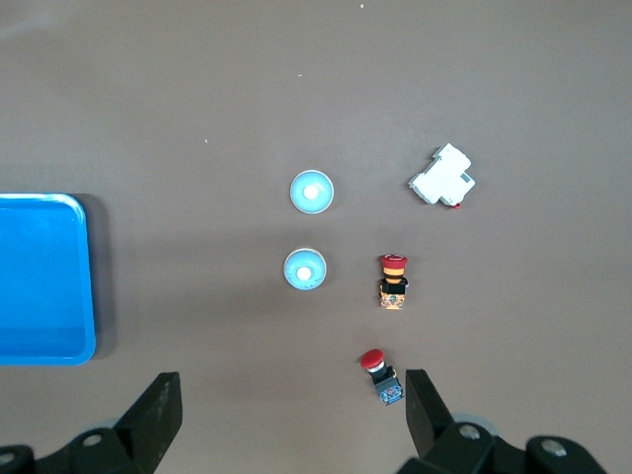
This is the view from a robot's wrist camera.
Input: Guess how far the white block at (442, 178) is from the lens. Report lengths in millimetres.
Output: 528 millimetres.
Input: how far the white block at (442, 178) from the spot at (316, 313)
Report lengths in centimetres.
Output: 27 centimetres.
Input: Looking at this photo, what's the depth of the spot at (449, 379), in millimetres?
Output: 599 millimetres.
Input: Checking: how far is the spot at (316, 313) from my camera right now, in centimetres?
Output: 59 centimetres.
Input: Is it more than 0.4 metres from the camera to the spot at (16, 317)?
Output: Yes.
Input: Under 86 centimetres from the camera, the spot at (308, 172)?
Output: Yes.
